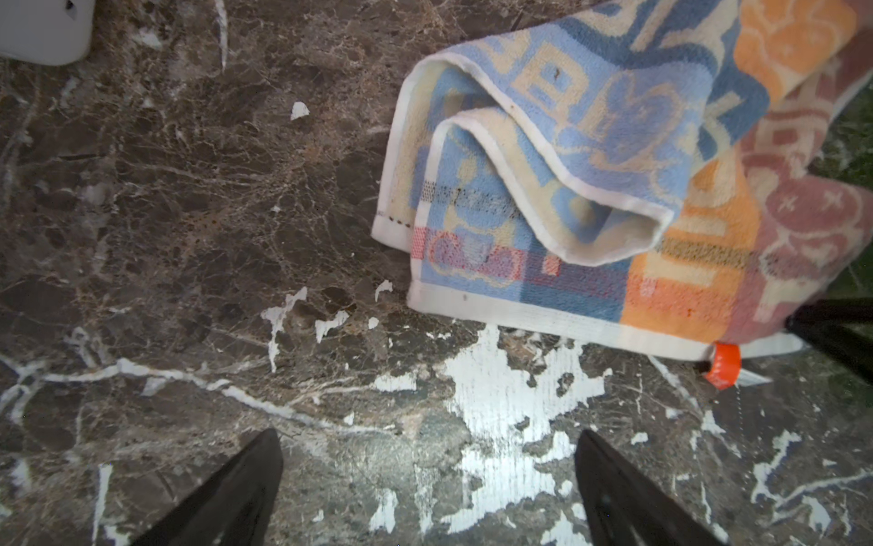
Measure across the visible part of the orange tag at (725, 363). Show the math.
Real span ≈ 2.6 cm
Edge pixels: (717, 388), (732, 344)
Span in the image = sqrt((732 - 717)^2 + (388 - 344)^2) = 46 px
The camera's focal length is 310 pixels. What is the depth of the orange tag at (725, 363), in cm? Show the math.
Distance from the camera = focal length * real span / span in the image = 310 * 2.6 / 46 = 17.5 cm
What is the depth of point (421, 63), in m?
0.162
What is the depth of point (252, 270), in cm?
16.6
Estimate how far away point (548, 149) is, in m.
0.159
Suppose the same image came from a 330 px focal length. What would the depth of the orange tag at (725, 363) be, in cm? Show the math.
Distance from the camera = focal length * real span / span in the image = 330 * 2.6 / 46 = 18.7 cm
